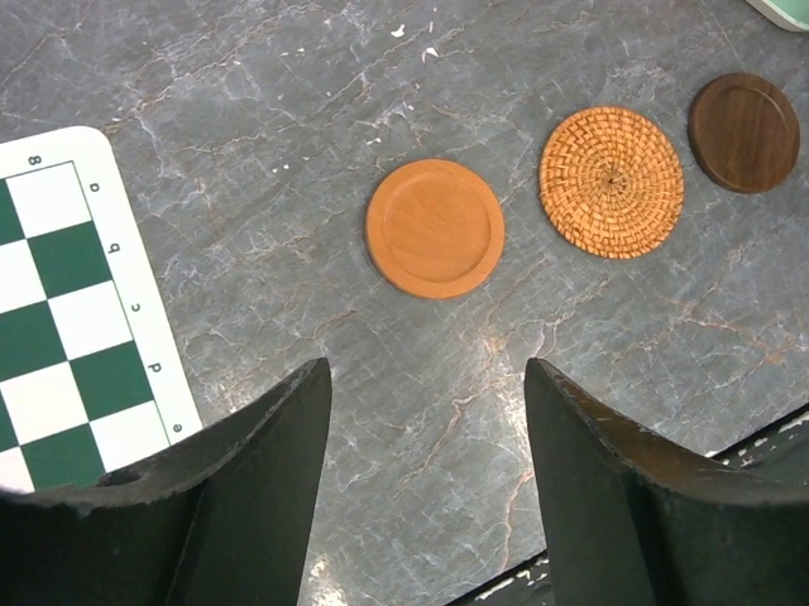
To line up with the gripper, the dark brown coaster located at 743,120 should be shifted sideways, as seen in the image, to the left.
In this photo, the way the ringed brown coaster located at 609,160 must go, left or right, to reach the dark brown coaster located at 743,120 is right.
